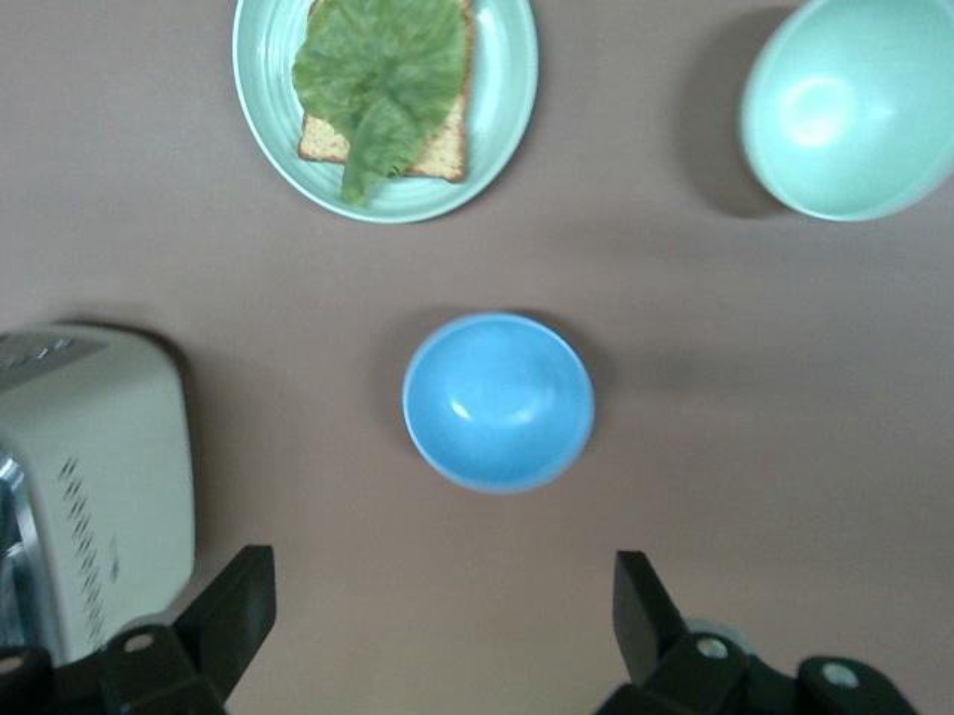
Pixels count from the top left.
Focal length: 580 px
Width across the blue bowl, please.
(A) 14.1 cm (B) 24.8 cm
(A) 14.1 cm
